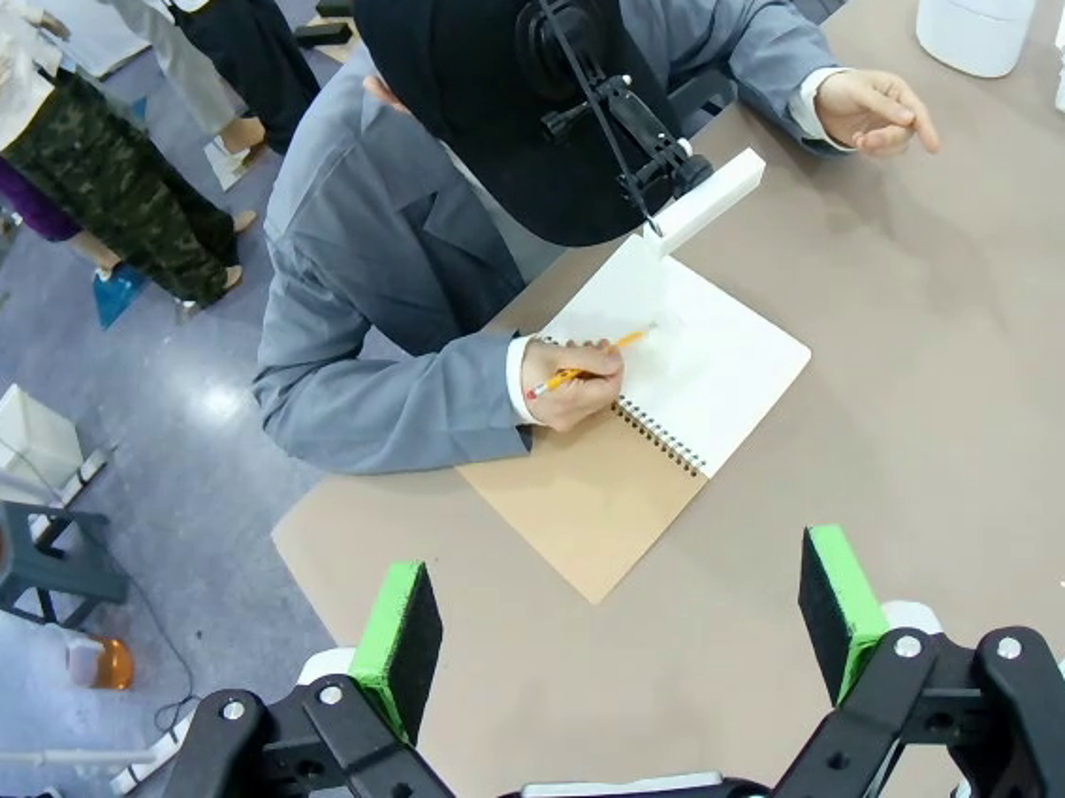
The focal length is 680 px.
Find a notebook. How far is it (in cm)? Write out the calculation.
Position in the image: (593, 495)
Opposite edges: (515, 529), (726, 294)
Apparent size = sqrt((726 - 515)^2 + (529 - 294)^2) = 316 px
Actual size ≈ 27.9 cm
Depth = focal length * actual size / apparent size = 680 * 27.9 / 316 = 60.0 cm
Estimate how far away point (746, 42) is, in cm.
63.1
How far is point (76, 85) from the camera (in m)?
1.30
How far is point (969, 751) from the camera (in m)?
0.08
